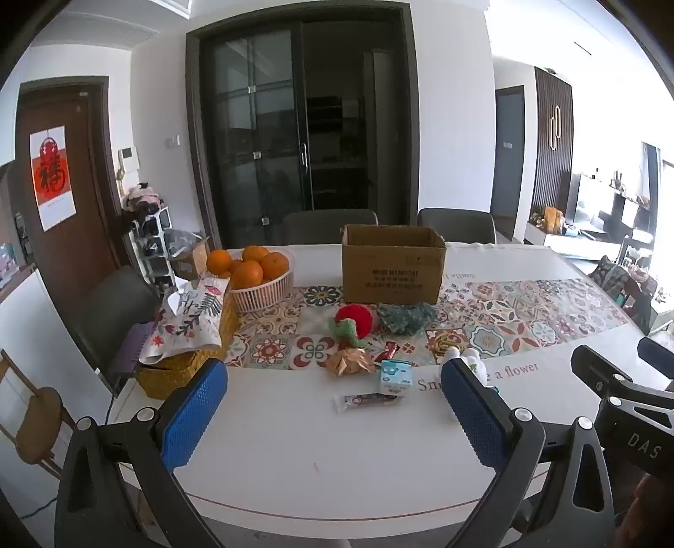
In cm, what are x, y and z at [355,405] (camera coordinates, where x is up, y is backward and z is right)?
(-19.2, -38.7, 3.4)

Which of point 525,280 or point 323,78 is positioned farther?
point 323,78

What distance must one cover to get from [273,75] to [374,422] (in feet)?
6.36

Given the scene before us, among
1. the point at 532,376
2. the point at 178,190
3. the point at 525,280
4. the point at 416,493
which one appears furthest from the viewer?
the point at 178,190

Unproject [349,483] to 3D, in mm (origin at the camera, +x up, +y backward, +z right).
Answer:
(-264, -274, 21)

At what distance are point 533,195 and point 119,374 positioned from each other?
350.5cm

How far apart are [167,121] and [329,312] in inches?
74.63

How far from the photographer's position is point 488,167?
146.6cm

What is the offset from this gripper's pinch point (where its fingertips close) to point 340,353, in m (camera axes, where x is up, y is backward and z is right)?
(-0.085, -0.326, 0.011)

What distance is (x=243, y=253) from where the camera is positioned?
0.69m

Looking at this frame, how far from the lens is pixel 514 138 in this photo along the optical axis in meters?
2.34

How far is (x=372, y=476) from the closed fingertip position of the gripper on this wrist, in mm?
274

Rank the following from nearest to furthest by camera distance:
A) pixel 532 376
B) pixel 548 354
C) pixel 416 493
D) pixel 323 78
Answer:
1. pixel 416 493
2. pixel 532 376
3. pixel 548 354
4. pixel 323 78

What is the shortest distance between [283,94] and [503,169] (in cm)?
311.1

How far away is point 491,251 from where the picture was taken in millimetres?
866

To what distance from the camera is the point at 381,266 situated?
0.56m

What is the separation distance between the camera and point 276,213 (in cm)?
182.7

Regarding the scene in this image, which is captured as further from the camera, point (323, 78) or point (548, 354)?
point (323, 78)

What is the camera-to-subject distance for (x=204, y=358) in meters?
0.40

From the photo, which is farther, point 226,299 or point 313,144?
point 313,144

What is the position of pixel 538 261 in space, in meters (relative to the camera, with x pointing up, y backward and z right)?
(0.102, -0.797, 0.820)

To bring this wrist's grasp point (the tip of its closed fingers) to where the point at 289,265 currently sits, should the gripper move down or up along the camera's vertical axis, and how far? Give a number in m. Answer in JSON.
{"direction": "up", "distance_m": 0.087}

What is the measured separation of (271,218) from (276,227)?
0.08 m

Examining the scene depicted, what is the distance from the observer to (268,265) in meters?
0.60

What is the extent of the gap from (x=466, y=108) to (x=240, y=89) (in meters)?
1.55

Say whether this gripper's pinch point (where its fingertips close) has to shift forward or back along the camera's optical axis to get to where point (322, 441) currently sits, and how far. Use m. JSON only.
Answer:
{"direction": "forward", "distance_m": 0.204}

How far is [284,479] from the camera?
0.28 meters
